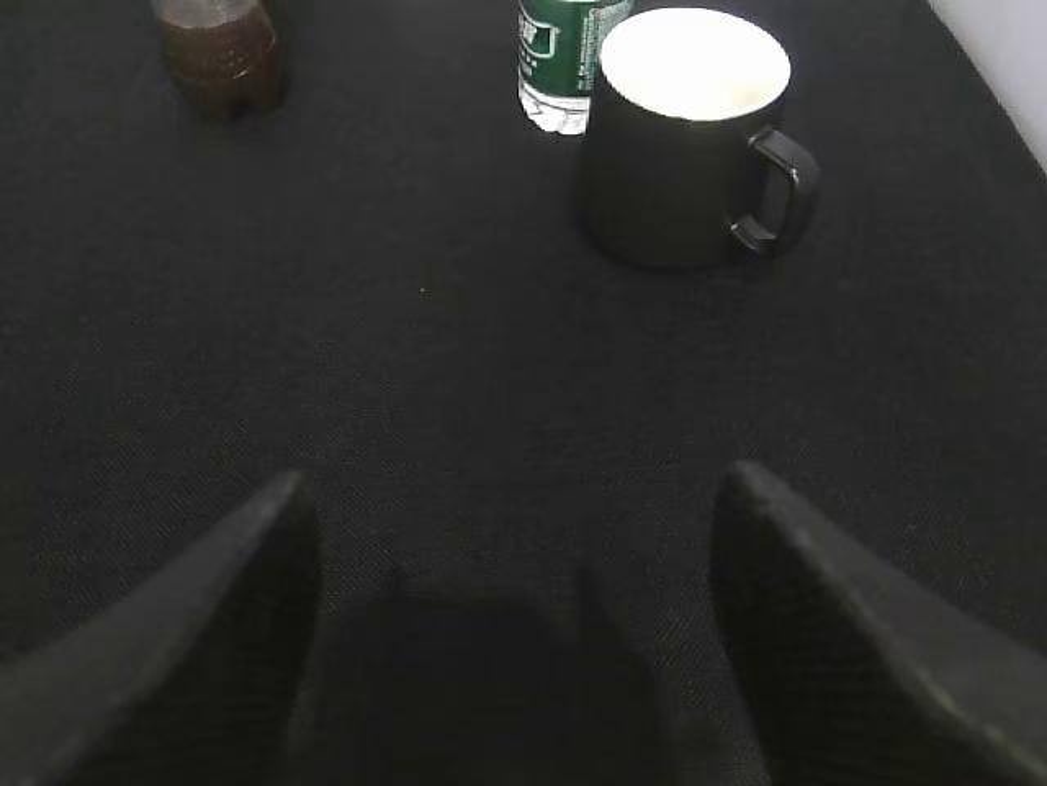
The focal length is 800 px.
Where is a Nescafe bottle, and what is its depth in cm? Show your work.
Pixel: (220, 41)
Edges: (170, 64), (275, 40)
Apparent size = sqrt((275 - 170)^2 + (64 - 40)^2) = 108 px
Real size ≈ 5.3 cm
Distance = focal length * real size / apparent size = 800 * 5.3 / 108 = 39.3 cm
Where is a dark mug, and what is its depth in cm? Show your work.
Pixel: (684, 143)
Edges: (584, 138), (787, 138)
Apparent size = 787 - 584 = 203 px
Real size ≈ 8.2 cm
Distance = focal length * real size / apparent size = 800 * 8.2 / 203 = 32.3 cm
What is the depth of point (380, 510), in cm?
29.0
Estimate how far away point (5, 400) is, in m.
0.323
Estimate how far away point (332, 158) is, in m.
0.405
